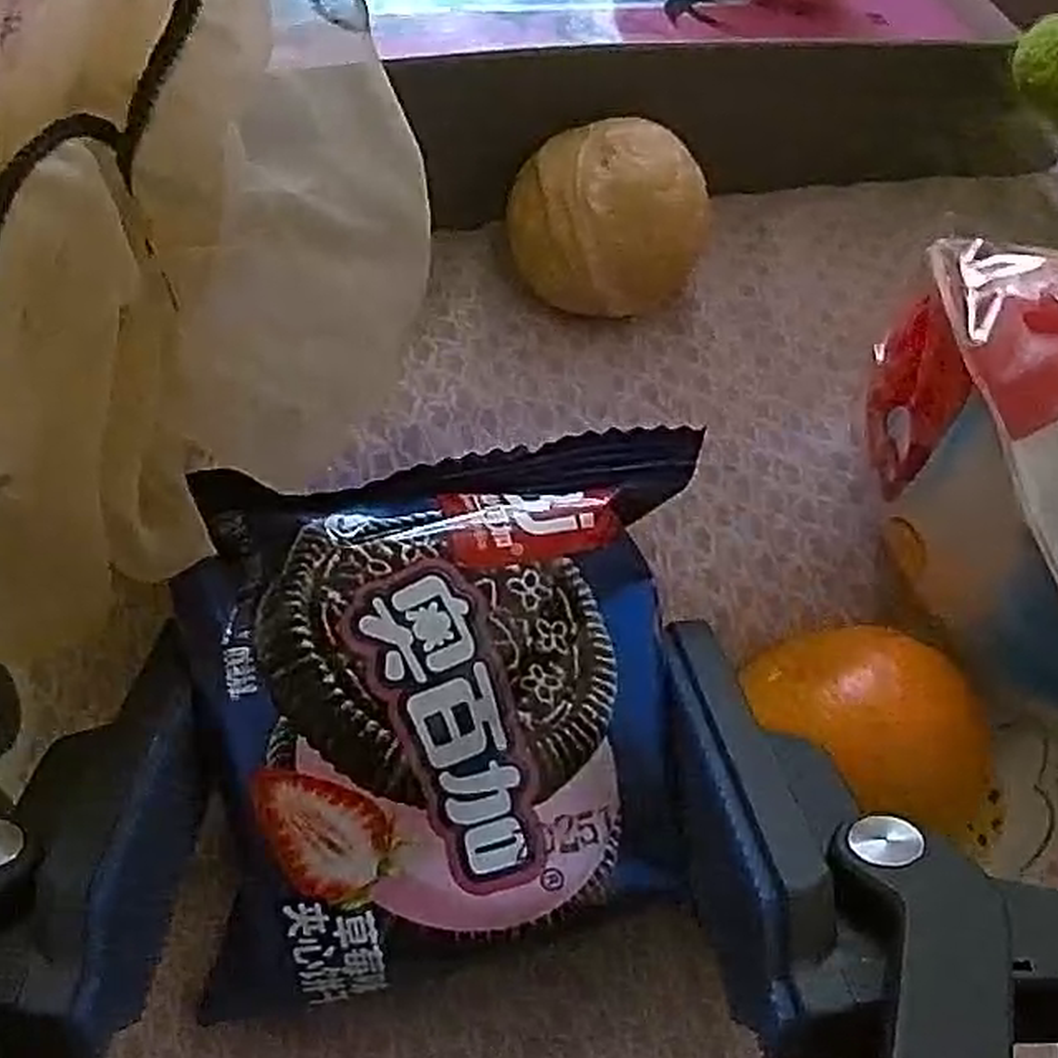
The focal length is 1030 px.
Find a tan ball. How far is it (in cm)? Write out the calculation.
Pixel: (606, 206)
Edge pixels: (511, 247), (707, 193)
Apparent size = √((707 − 511)² + (247 − 193)²) = 203 px
Real size ≈ 3.2 cm
Distance = focal length × real size ÷ apparent size = 1030 × 3.2 ÷ 203 = 16.2 cm
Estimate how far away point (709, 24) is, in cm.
22.1
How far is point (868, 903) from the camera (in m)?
0.069
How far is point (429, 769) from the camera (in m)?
0.099
